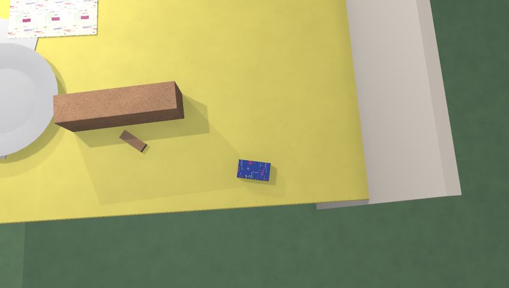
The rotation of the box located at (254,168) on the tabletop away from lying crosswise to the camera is 7 deg.
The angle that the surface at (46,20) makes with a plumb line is 90 deg.
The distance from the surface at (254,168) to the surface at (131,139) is 28.2 centimeters.
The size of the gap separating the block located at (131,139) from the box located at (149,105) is 1.2 centimeters.
